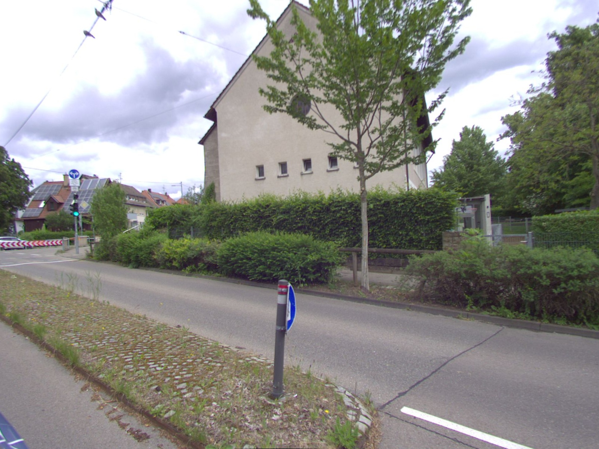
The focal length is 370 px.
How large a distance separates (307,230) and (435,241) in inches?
184

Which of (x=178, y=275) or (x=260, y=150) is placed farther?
(x=260, y=150)

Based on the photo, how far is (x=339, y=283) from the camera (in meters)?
9.46

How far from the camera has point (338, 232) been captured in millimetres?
12892

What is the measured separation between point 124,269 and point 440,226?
11.9 m

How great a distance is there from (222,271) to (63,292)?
4.36 m

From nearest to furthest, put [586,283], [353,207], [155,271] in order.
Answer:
[586,283], [353,207], [155,271]

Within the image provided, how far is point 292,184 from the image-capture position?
913 inches

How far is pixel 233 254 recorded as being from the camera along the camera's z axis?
10.4 metres

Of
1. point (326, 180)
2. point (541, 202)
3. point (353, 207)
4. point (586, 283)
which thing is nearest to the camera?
point (586, 283)

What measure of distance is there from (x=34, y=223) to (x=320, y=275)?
54988 millimetres

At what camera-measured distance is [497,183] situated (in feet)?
145

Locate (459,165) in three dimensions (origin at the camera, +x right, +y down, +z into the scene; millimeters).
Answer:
(19276, -6983, 46050)

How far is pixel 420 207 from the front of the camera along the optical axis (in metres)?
11.0

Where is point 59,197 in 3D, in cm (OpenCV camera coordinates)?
(-3483, -382, 5256)

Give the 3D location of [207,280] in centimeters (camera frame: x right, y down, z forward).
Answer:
(-283, 166, 1133)

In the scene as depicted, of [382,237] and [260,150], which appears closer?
[382,237]

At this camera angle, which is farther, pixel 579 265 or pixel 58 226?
pixel 58 226

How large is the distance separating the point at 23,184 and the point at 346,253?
66405mm

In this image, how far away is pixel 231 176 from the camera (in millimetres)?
24822

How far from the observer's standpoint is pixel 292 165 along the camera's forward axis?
23197mm

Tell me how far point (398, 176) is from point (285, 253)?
43.9 ft

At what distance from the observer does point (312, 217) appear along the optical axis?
13.5 meters
